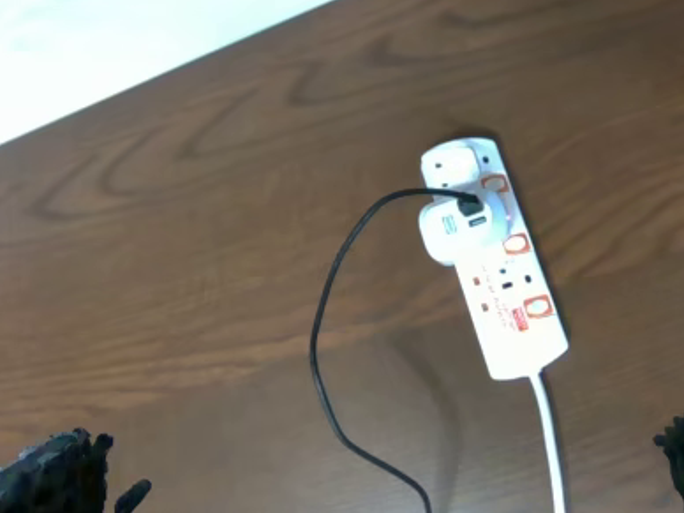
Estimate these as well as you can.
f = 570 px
Looking at the spot at (462, 330) and the spot at (94, 30), what sits nearer the lens is the spot at (462, 330).
The spot at (4, 293) has a depth from the camera of 669 mm.
Between the spot at (427, 411) and the spot at (90, 163), the one more in the foreground is the spot at (427, 411).
Measured in 3D, the distance from the spot at (4, 293) to the spot at (527, 448) is 587 mm.
The camera sees the spot at (506, 164) at a depth of 505 mm.
Measured from the camera, the spot at (527, 448) is 452 mm away.
